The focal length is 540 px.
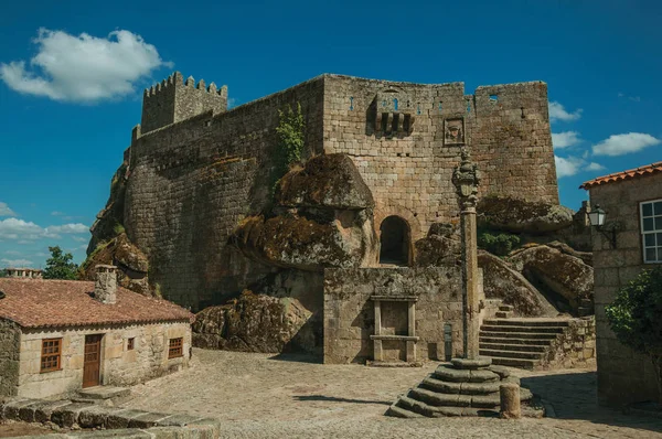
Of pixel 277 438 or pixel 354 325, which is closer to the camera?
pixel 277 438

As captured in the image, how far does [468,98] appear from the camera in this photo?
2564 cm

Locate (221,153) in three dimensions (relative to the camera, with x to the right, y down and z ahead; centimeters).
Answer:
(-590, -353, 2912)

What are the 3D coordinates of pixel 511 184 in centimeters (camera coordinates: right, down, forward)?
(828, -160, 2489)

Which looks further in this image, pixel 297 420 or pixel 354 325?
pixel 354 325

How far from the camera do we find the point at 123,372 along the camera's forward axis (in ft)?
54.0

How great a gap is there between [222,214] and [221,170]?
2414 millimetres

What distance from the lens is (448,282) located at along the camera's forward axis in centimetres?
1809

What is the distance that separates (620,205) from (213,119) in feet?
75.8

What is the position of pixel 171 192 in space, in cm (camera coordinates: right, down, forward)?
(-936, -159, 3181)

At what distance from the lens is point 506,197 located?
24.6 meters

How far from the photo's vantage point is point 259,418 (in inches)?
424

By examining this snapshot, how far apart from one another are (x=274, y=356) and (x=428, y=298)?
6.84 metres

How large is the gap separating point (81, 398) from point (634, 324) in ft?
43.2

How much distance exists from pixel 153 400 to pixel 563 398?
9.86m

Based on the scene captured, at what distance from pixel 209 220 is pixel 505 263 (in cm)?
1527

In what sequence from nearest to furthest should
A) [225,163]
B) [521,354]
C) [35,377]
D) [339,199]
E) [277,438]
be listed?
[277,438], [35,377], [521,354], [339,199], [225,163]

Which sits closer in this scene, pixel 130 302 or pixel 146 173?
pixel 130 302

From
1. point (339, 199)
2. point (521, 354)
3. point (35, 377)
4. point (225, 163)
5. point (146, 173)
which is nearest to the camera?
point (35, 377)

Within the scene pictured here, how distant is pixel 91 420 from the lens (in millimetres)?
7633

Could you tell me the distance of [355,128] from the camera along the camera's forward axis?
25328 millimetres

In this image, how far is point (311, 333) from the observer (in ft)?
73.7

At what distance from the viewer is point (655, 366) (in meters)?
9.84
